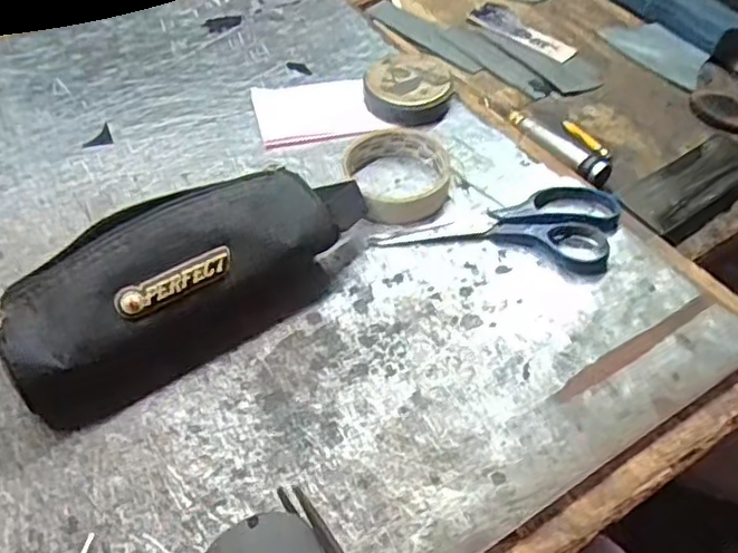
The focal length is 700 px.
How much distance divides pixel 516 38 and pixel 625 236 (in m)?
0.309

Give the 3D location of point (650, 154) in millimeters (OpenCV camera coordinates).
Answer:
(251, -109, 626)

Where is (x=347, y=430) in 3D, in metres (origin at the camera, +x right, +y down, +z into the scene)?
(-0.013, 0.093, 0.423)

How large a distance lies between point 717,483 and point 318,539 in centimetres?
121.1

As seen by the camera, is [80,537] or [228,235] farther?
[228,235]

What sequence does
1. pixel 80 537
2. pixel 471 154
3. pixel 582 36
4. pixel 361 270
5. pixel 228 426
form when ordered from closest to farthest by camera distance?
pixel 80 537 < pixel 228 426 < pixel 361 270 < pixel 471 154 < pixel 582 36

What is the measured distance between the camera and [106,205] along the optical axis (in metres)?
0.537

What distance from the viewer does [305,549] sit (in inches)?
10.97

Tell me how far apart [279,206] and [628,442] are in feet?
0.841

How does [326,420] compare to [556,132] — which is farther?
[556,132]

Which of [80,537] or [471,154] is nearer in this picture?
[80,537]

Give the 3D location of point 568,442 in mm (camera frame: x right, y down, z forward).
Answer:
(117, 97, 411)

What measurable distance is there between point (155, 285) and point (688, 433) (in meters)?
0.329

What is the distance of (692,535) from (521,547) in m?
1.026

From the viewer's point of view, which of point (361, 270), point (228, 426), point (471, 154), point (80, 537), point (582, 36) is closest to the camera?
point (80, 537)

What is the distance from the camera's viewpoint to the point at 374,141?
56.7 centimetres

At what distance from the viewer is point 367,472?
40.6 centimetres

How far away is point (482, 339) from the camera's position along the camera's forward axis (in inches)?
18.22

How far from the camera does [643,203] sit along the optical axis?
586 mm

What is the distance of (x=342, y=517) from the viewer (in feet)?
1.275

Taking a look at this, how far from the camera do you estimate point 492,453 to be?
1.350ft

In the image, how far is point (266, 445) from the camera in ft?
1.368

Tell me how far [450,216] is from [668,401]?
0.203m
